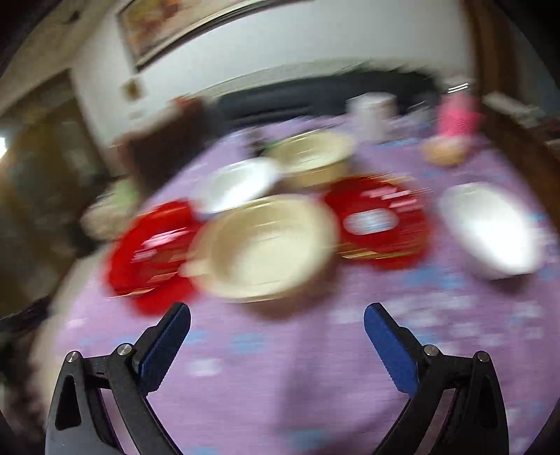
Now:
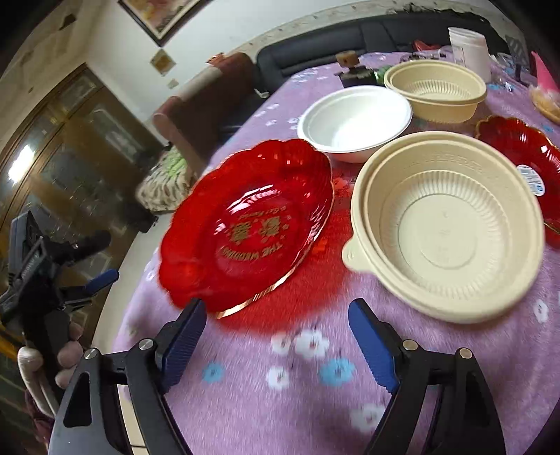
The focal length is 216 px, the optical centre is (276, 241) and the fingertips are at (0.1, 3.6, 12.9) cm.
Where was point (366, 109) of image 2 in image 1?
[246, 179]
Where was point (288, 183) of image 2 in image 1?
[192, 228]
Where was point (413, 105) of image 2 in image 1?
[285, 173]
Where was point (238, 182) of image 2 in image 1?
[162, 224]
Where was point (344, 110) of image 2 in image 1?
[234, 179]
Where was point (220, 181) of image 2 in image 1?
[150, 222]
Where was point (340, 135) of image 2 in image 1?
[227, 197]
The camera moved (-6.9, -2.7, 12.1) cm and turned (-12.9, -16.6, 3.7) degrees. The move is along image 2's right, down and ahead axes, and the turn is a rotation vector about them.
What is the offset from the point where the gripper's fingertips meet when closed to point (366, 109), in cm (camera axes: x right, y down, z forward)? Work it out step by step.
Match in image 1: (246, 179)
Lens distortion: too large to triangulate
Depth: about 20.8 cm
Right of the camera: about 10.9 cm
Down from the camera: about -16.0 cm
From the fingertips = (right, down, depth) - fingertips = (10.9, -16.0, 20.8) - (0.1, 3.6, 12.9) = (10.8, -19.6, 7.9) cm
Would the fingertips close on that exact spot? no
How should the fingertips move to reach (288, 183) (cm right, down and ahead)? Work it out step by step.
Match in image 1: (192, 228)
Lens distortion: too large to triangulate
Depth: about 22.1 cm
Right of the camera: about 1.2 cm
Down from the camera: about -6.1 cm
From the fingertips = (right, down, depth) - fingertips = (1.2, -6.1, 22.1) - (0.1, 3.6, 12.9) = (1.1, -9.7, 9.2) cm
Would the fingertips close on that exact spot? no
